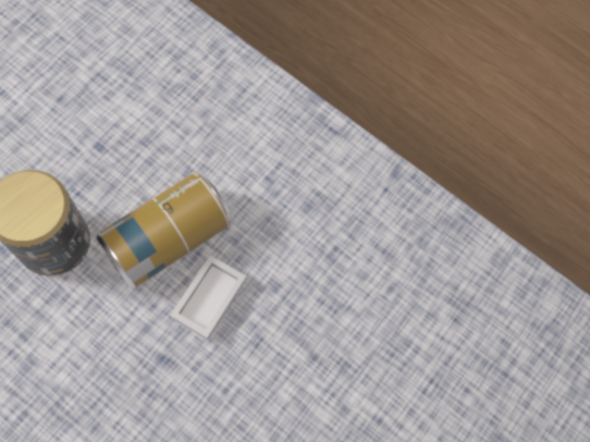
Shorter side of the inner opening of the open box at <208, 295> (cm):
3
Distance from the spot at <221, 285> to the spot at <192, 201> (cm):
10
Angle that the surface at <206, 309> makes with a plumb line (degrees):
90
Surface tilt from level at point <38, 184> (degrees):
0
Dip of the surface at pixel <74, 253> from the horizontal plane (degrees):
90
